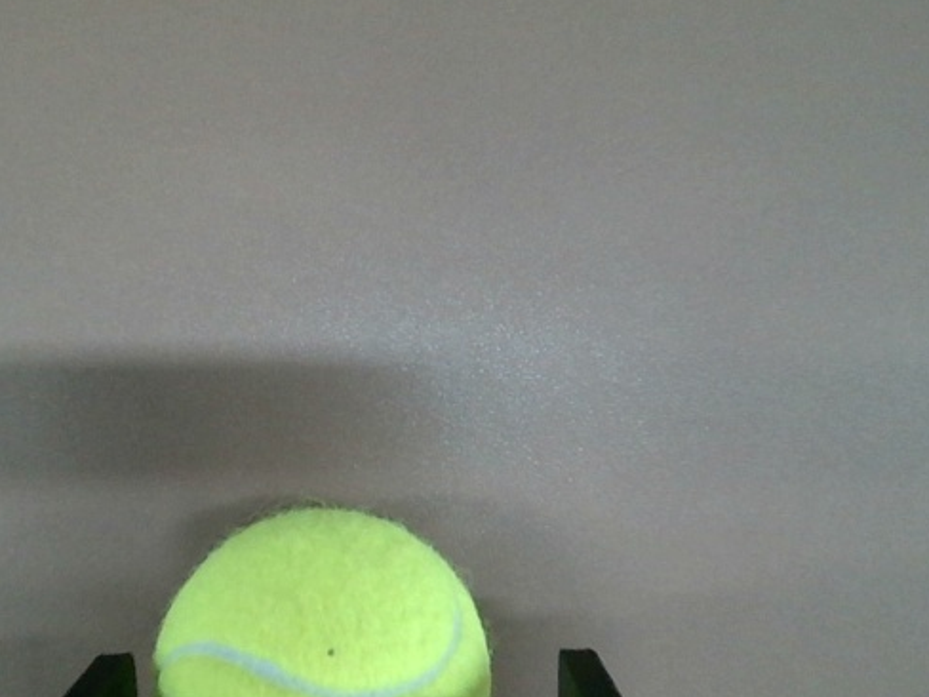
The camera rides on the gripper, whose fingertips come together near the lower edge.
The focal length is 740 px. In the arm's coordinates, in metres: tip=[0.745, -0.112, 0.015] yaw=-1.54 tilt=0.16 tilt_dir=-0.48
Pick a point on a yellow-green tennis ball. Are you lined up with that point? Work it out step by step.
Yellow-green tennis ball: at (322, 654)
Going straight down, the gripper lands at: (348, 667)
Offset right in the image ≈ -0.004 m
Offset up in the image ≈ 0.019 m
Image right, in the arm's axes = (cos(yaw), sin(yaw)) = (cos(-1.54), sin(-1.54)) = (0.031, -1.000)
Image up, in the arm's axes = (-sin(yaw), cos(yaw)) = (1.000, 0.031)
Move = offset right × image right + offset up × image up = -0.004 × (0.031, -1.000) + 0.019 × (1.000, 0.031) = (0.019, 0.005) m
New position = tip + move = (0.745, -0.112) + (0.019, 0.005) = (0.764, -0.107) m
Length of the move = √(0.019² + 0.005²) = 0.01965 m
Lined up (within 0.02 m)? 0.01965 < 0.02, so yes
